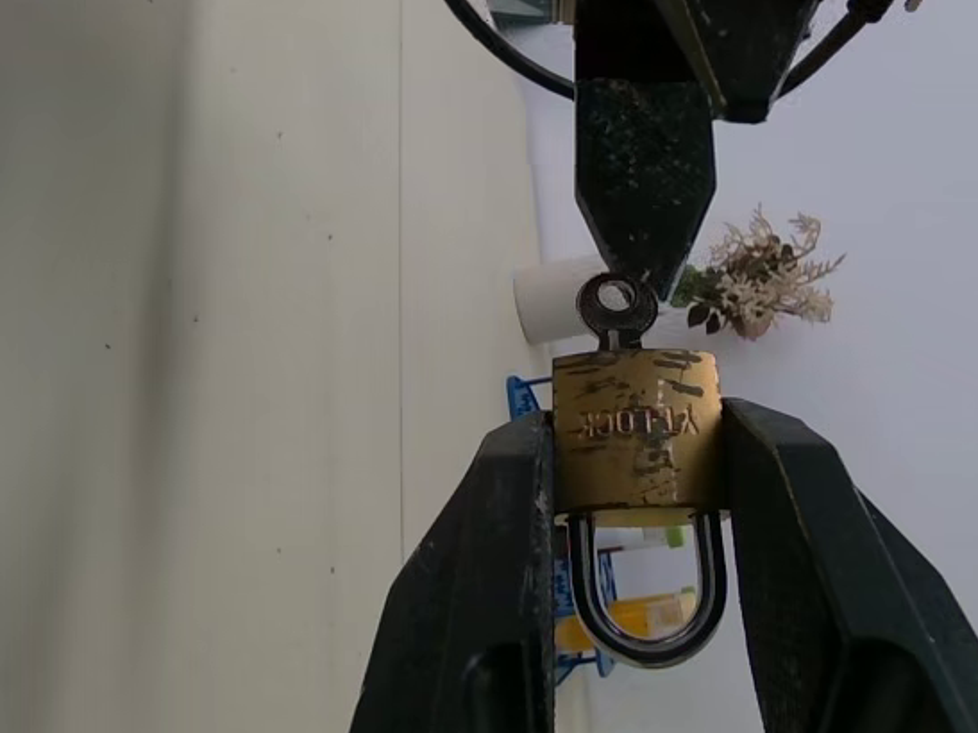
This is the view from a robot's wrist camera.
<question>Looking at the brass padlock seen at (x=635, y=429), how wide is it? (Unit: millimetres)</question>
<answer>23 millimetres</answer>
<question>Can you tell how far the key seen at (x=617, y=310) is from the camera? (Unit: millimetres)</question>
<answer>111 millimetres</answer>
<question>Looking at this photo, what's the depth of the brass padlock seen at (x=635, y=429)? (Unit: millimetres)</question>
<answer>95 millimetres</answer>
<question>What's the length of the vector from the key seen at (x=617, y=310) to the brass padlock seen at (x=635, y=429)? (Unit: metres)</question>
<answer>0.024 metres</answer>
